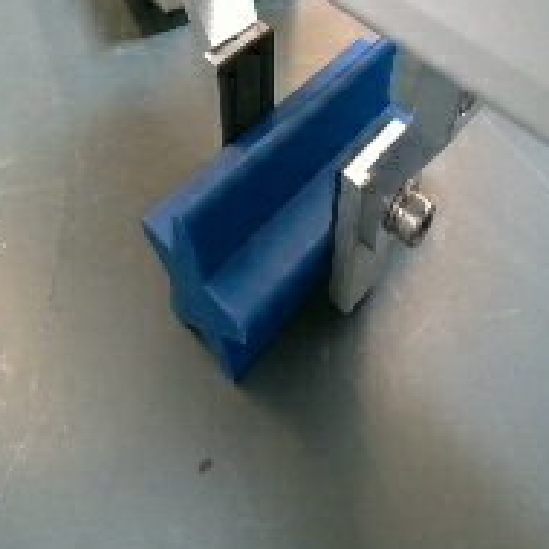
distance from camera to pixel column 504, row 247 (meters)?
About 0.156 meters from the camera.

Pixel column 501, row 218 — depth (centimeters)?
Roughly 16.3 centimeters.

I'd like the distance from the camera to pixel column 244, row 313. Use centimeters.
Roughly 11.7 centimeters from the viewpoint.

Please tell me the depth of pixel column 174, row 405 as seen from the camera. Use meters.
Pixel column 174, row 405 sits about 0.128 meters away.

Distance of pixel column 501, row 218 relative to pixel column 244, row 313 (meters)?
0.103 meters or so.

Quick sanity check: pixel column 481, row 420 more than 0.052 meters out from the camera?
yes

